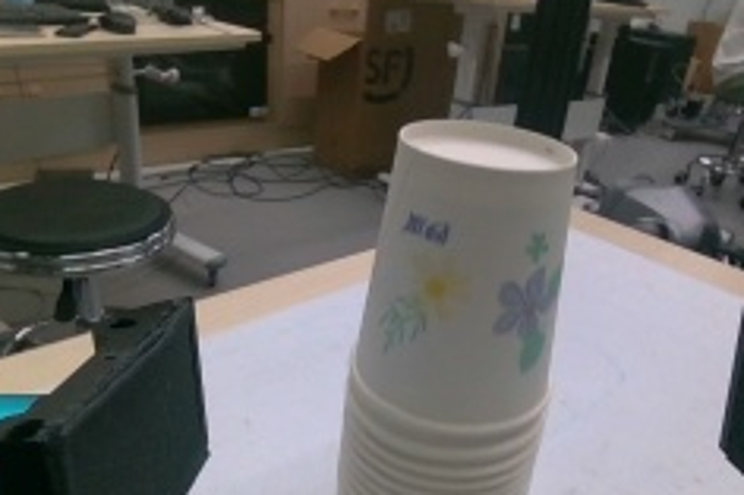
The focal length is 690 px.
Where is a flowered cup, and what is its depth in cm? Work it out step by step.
Location: (471, 250)
Opposite edges: (444, 421), (484, 124)
Size in the image = √((484 − 444)² + (421 − 124)²) = 300 px
Real size ≈ 9.0 cm
Distance = focal length × real size ÷ size in the image = 690 × 9.0 ÷ 300 = 20.7 cm
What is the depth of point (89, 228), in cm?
106.0
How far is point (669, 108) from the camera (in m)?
4.322
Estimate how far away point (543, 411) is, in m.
0.231
